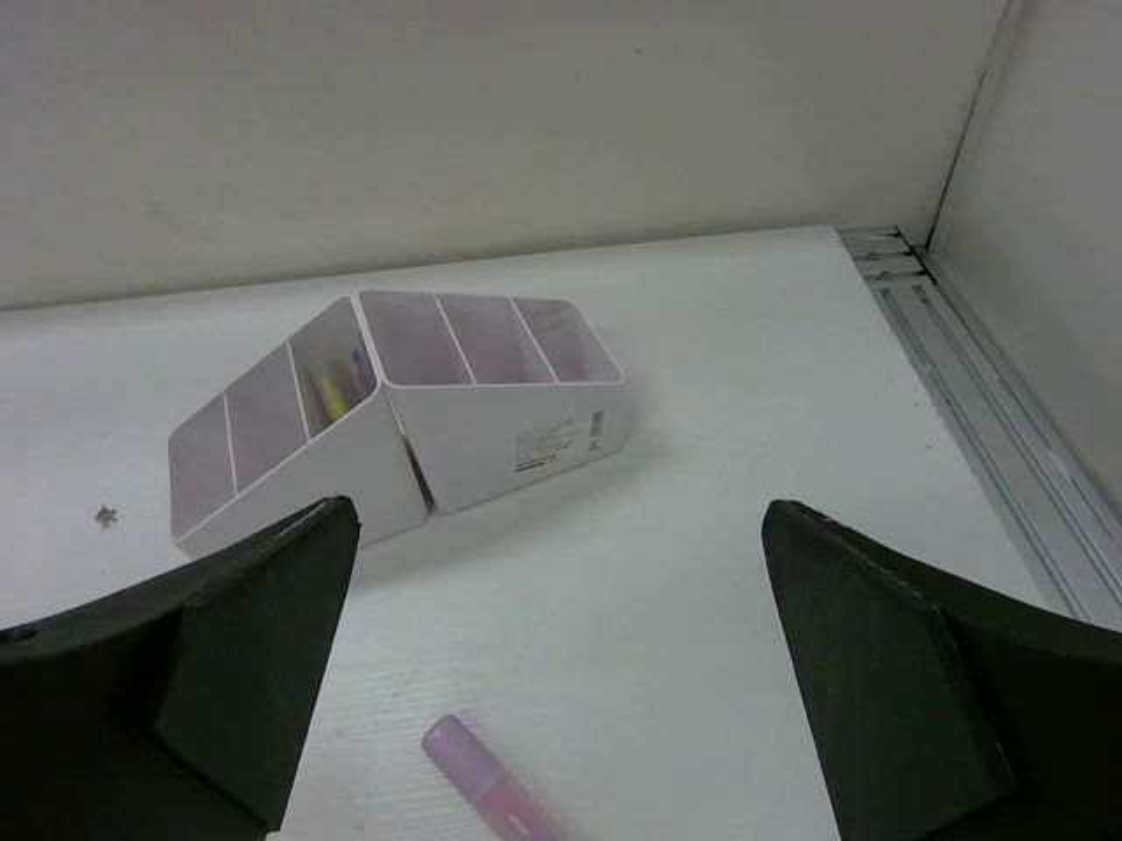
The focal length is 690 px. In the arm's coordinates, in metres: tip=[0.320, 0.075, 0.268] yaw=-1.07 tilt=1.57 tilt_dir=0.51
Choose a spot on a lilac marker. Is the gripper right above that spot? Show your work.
Lilac marker: pixel (512, 813)
Spot straight below the gripper: (604, 803)
Offset right in the image ≈ -0.045 m
Offset up in the image ≈ -0.007 m
Image right, in the arm's axes = (cos(yaw), sin(yaw)) = (cos(-1.07), sin(-1.07)) = (0.480, -0.877)
Image up, in the arm's axes = (-sin(yaw), cos(yaw)) = (0.877, 0.480)
Move = offset right × image right + offset up × image up = -0.045 × (0.480, -0.877) + (-0.007) × (0.877, 0.480) = (-0.028, 0.036) m
New position = tip + move = (0.320, 0.075) + (-0.028, 0.036) = (0.292, 0.111) m
Length of the move = √((-0.028)² + 0.036²) = 0.046 m
Lined up (within 0.02 m)? 0.046 ≥ 0.02, so no
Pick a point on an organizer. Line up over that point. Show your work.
Organizer: pixel (263, 451)
Spot straight below the gripper: (604, 803)
Offset right in the image ≈ -0.202 m
Offset up in the image ≈ 0.182 m
Image right, in the arm's axes = (cos(yaw), sin(yaw)) = (cos(-1.07), sin(-1.07)) = (0.480, -0.877)
Image up, in the arm's axes = (-sin(yaw), cos(yaw)) = (0.877, 0.480)
Move = offset right × image right + offset up × image up = -0.202 × (0.480, -0.877) + 0.182 × (0.877, 0.480) = (0.063, 0.265) m
New position = tip + move = (0.320, 0.075) + (0.063, 0.265) = (0.383, 0.340) m
Length of the move = √(0.063² + 0.265²) = 0.272 m
Lined up before moving (within 0.02 m)? 0.272 ≥ 0.02, so no
